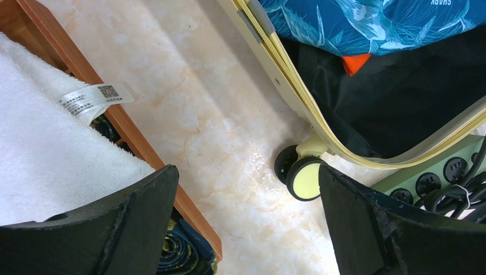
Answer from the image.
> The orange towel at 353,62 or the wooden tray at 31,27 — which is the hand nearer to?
the orange towel
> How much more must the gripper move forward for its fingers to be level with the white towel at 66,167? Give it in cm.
2.8cm
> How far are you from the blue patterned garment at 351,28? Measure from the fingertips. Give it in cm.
19.8cm
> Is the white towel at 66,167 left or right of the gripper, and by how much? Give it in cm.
left 14.6cm
